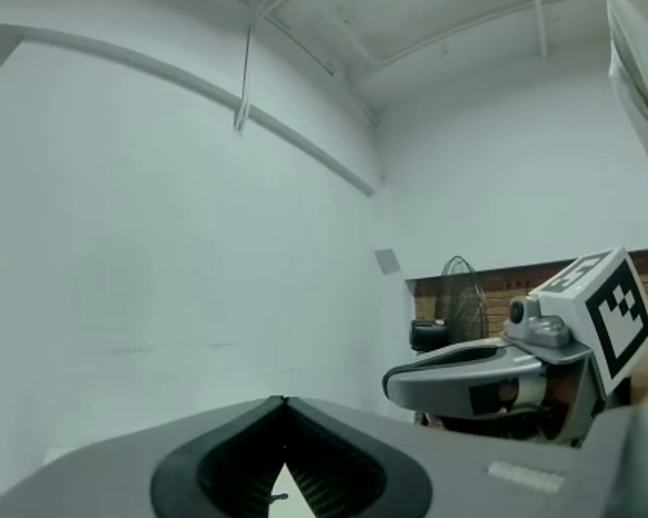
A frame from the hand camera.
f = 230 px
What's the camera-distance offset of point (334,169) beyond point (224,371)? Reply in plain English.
Seen from the camera, point (334,169) lies further off than point (224,371) by about 32.6 inches.
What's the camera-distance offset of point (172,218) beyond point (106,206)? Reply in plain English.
Seen from the camera, point (172,218) lies further off than point (106,206) by about 6.4 inches.
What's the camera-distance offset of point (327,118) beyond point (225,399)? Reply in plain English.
Seen from the camera, point (327,118) lies further off than point (225,399) by about 31.9 inches.
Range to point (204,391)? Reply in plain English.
The distance between the lens and point (204,391) is 24.5 inches.
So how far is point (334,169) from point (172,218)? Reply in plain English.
The vector from point (334,169) to point (172,218) has a length of 44.3 inches.
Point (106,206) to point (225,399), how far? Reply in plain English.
Going straight from point (106,206) to point (225,399) covers 29.9 inches.
